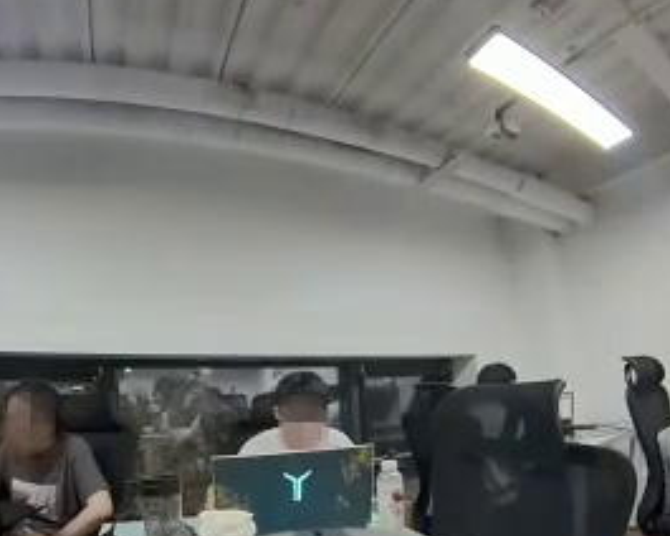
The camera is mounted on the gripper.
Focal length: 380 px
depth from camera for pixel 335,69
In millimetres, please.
About 2120 millimetres from the camera.
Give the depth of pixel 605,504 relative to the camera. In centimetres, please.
Maybe 48.6 centimetres.
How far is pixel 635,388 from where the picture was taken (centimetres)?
137.4 centimetres or so.
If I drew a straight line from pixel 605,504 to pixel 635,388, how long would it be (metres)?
approx 1.224 metres
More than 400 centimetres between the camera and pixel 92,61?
no
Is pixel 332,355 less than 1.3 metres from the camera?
no
